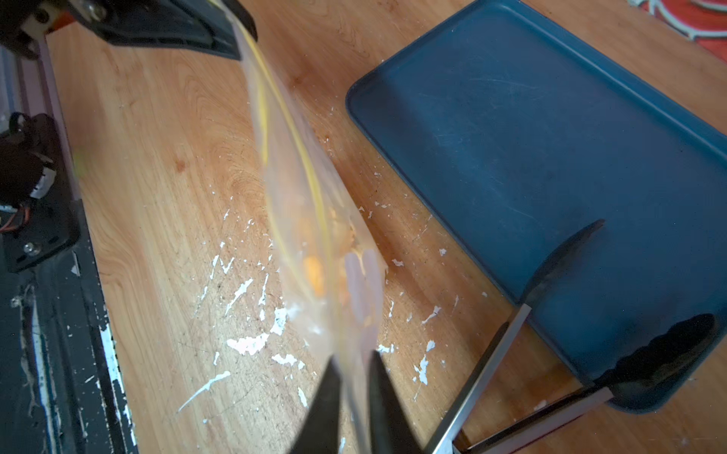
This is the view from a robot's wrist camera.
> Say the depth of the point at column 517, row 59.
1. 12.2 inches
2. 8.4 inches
1.
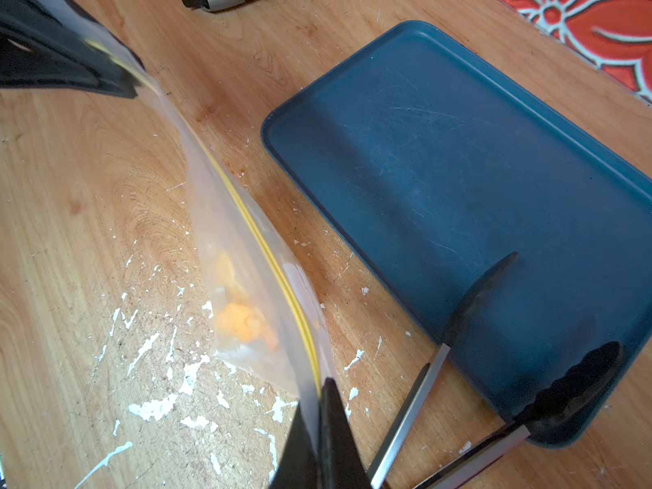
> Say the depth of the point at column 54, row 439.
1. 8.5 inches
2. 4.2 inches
1.
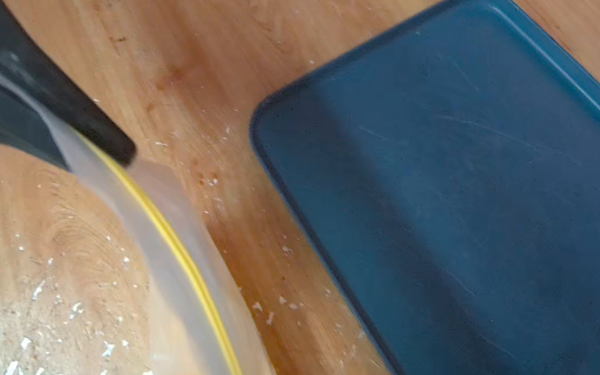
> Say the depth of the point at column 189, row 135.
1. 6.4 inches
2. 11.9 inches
2.
